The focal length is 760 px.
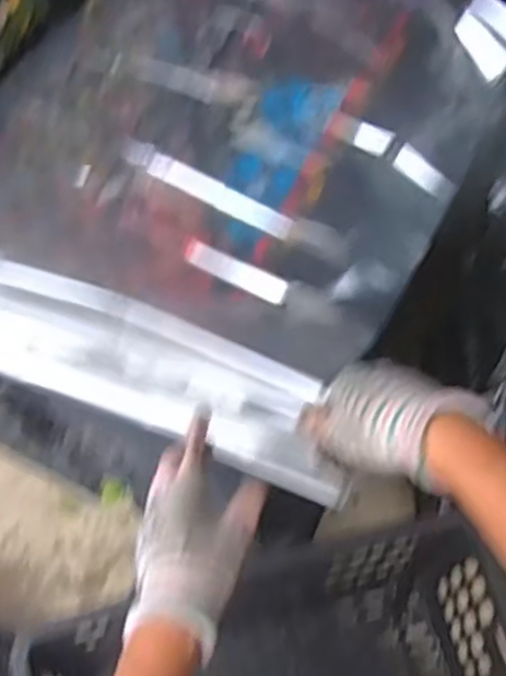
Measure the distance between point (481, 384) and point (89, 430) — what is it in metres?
0.580

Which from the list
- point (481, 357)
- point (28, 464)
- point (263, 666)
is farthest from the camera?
point (28, 464)

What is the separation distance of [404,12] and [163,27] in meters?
0.242

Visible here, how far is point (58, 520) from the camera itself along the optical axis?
4.687ft

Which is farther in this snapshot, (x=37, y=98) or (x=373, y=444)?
(x=37, y=98)

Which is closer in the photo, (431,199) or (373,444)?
(373,444)

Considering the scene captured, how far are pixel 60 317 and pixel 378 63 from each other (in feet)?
1.289

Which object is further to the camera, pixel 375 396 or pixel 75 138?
pixel 75 138

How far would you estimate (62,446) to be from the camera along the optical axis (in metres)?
1.210

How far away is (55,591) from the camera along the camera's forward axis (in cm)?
138.5

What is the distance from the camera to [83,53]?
0.787 m

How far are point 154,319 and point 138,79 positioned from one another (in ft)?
0.988

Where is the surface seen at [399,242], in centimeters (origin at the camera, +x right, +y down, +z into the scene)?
(13.1, -8.5, 68.1)

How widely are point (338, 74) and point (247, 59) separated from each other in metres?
0.092

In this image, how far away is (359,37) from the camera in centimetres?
75.1

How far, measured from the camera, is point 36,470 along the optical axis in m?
1.465

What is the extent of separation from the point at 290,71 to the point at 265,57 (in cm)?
3.2

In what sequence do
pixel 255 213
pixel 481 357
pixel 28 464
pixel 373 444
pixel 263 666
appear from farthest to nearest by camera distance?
pixel 28 464 → pixel 263 666 → pixel 481 357 → pixel 255 213 → pixel 373 444

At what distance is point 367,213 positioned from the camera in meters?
0.685

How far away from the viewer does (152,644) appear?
425 mm

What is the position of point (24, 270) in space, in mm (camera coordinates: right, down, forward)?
(-188, -55, 634)

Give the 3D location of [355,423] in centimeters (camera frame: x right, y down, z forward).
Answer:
(6.3, 5.2, 46.2)

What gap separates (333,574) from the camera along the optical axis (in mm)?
998
